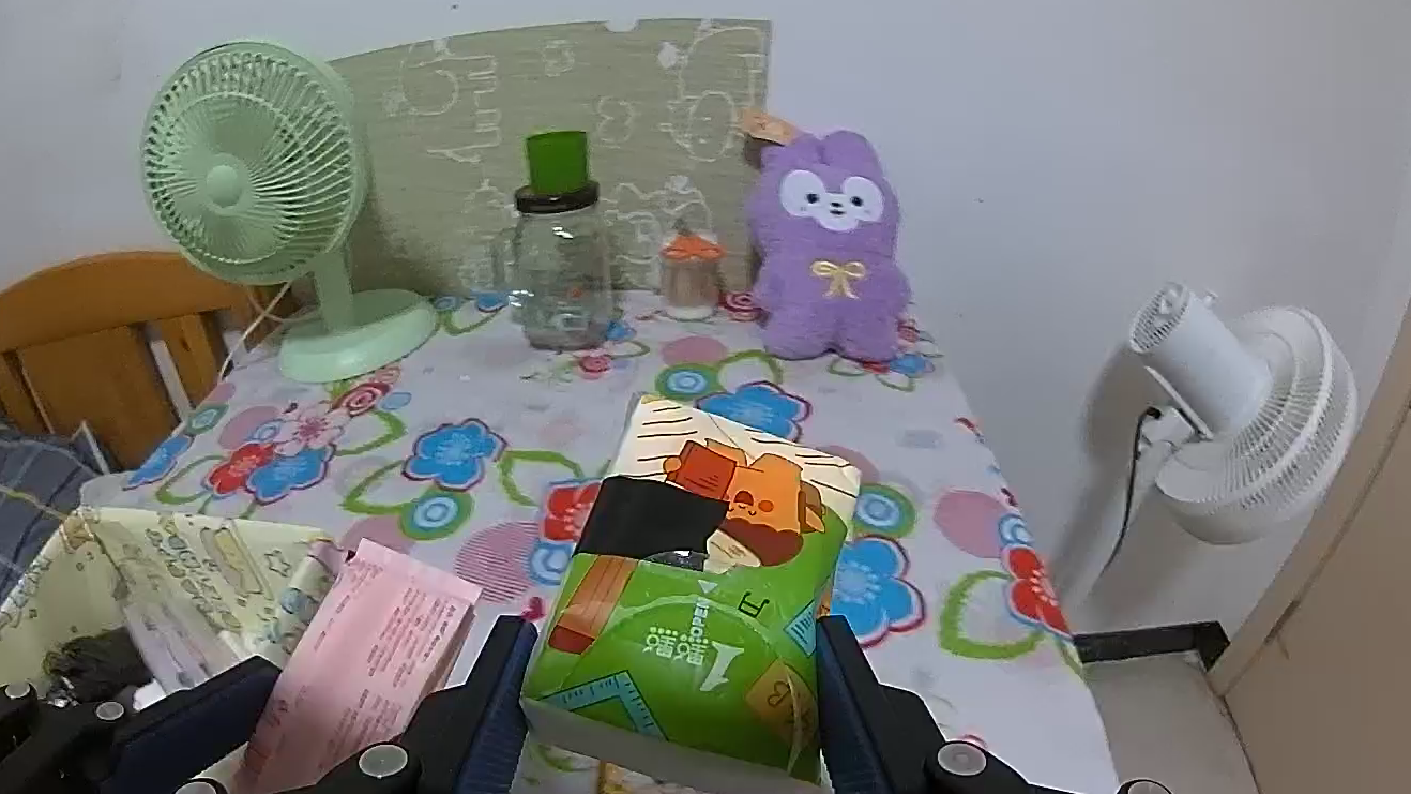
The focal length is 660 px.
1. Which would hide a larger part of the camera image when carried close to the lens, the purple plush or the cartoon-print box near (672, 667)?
the purple plush
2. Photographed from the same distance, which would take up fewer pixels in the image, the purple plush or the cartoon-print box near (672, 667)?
the cartoon-print box
